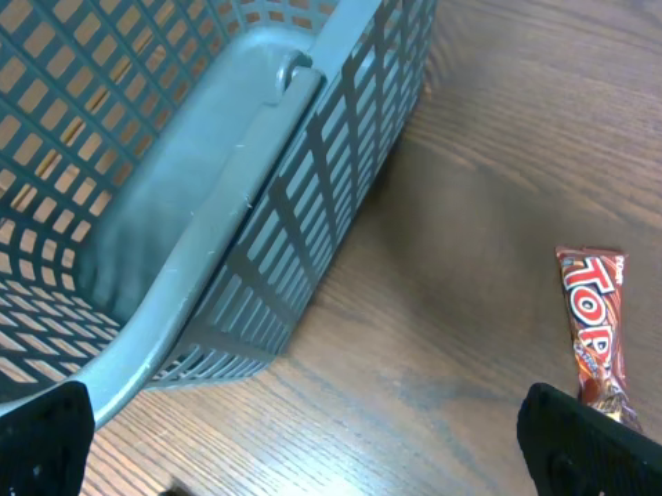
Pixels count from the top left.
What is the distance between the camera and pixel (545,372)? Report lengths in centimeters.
Looks like 36.6 cm.
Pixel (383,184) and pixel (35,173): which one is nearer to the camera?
Pixel (35,173) is in front.
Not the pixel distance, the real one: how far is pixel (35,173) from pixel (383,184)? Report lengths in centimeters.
Around 31.1 cm, point to point.
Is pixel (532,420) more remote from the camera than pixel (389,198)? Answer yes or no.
No.
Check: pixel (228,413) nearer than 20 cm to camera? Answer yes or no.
No.
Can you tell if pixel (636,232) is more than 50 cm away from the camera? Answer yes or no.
No.
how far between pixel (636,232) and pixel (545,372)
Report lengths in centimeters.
roughly 14.7 cm
